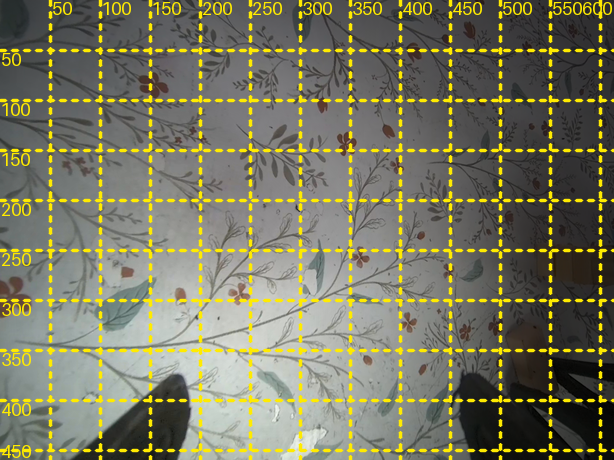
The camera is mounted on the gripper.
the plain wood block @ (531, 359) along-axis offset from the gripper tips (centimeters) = 11.0
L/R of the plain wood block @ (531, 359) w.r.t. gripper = right
